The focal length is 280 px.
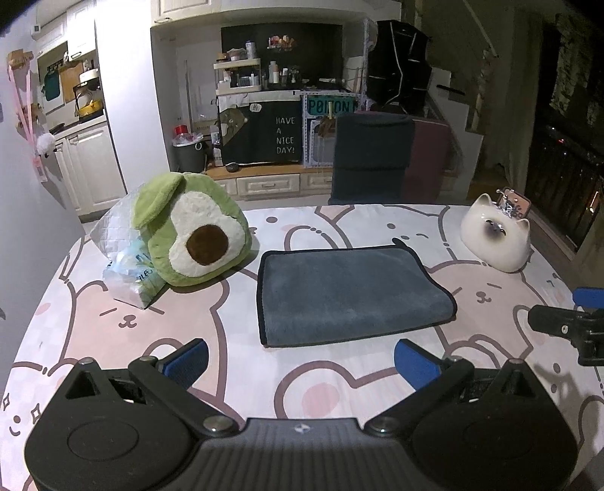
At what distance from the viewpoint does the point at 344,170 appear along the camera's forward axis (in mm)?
1184

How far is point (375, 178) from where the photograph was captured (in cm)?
124.3

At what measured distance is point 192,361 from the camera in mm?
119

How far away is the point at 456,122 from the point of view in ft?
5.867

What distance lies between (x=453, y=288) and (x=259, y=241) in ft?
1.231

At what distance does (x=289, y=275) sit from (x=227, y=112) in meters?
1.810

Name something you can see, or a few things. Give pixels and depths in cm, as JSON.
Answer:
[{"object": "table", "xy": [491, 298], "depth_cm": 43.2}, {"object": "white cat figurine", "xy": [494, 238], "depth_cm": 46.6}, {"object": "towel", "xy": [351, 292], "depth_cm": 43.0}, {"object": "avocado plush", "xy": [188, 234], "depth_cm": 40.7}]

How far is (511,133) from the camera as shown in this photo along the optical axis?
203.9cm

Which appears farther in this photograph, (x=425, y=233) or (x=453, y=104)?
(x=453, y=104)

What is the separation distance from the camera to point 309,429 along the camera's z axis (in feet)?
0.191

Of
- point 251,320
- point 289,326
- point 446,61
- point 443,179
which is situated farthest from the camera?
point 443,179

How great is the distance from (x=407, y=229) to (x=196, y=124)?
7.164 feet

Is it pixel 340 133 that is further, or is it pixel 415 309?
pixel 340 133

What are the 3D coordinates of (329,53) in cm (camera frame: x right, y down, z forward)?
(22.9, -177.9, 172.8)

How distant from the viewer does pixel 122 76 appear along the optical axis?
4.171 ft

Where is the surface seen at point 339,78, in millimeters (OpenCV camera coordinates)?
(314, -1591, 1860)

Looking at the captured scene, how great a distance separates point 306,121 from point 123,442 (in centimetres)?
207.3

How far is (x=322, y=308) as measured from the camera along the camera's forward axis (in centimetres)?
40.4
